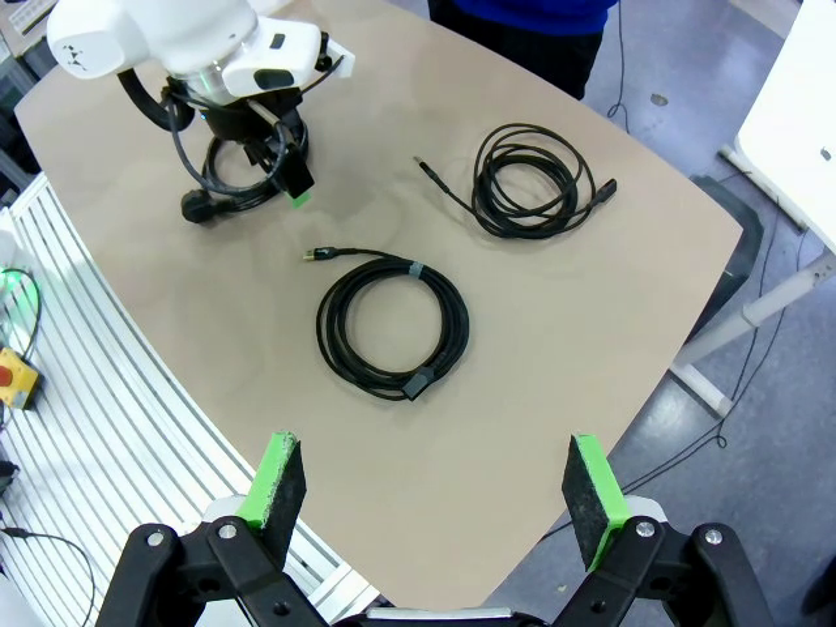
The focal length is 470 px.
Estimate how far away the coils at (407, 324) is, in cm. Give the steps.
True size ≈ 15.4 cm
Opposite edges: (316, 324), (468, 324)
Size in pixels = 468 - 316 = 152 px
Depth = focal length * true size / size in pixels = 470 * 15.4 / 152 = 47.6 cm
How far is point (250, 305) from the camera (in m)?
0.49
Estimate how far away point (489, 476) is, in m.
0.43
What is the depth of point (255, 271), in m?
0.50
